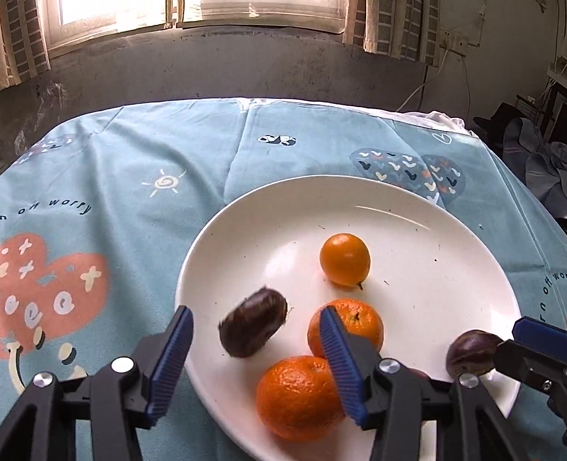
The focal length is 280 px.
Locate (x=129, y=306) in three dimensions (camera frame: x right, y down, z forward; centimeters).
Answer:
(-9.9, 4.9, 16.1)

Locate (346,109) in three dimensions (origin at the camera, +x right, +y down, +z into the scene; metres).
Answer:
(0.121, -0.224, 0.485)

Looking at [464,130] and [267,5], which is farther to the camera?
[267,5]

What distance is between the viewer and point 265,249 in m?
0.221

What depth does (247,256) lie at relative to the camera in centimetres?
21.1

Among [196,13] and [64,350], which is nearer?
[64,350]

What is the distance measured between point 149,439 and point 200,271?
11.1 centimetres

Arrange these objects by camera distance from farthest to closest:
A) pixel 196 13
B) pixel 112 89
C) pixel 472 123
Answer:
1. pixel 472 123
2. pixel 112 89
3. pixel 196 13

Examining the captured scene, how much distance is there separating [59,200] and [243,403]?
0.277m

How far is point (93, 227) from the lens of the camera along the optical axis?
207mm

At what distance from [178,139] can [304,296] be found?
282mm

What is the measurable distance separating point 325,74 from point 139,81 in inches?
25.32

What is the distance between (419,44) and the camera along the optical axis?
0.691 m

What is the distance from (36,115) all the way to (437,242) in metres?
1.137

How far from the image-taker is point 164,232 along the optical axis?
0.220 metres

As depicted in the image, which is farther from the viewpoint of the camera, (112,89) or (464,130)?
(112,89)

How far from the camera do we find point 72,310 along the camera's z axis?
0.155m

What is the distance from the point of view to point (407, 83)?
916mm

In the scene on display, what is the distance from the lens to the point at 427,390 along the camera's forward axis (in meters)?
0.069

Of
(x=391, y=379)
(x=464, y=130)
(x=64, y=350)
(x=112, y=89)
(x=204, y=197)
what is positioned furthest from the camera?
(x=112, y=89)

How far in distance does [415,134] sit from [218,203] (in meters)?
0.382

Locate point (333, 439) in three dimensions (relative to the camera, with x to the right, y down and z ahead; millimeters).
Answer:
(30, 110, 120)

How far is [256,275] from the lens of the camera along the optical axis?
0.668ft
